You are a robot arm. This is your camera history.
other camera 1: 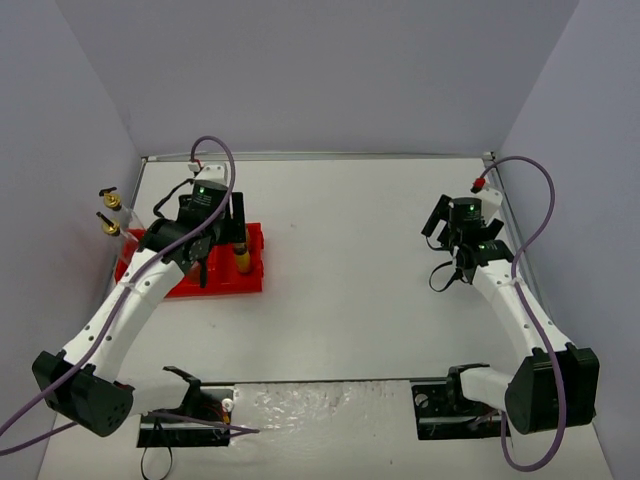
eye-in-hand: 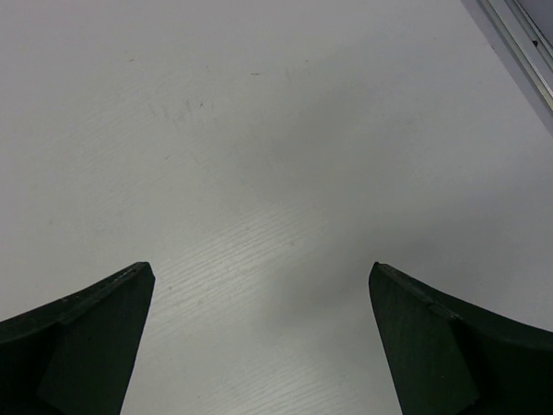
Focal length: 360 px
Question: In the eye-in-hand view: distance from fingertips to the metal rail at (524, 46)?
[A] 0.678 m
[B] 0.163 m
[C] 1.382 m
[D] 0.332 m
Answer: D

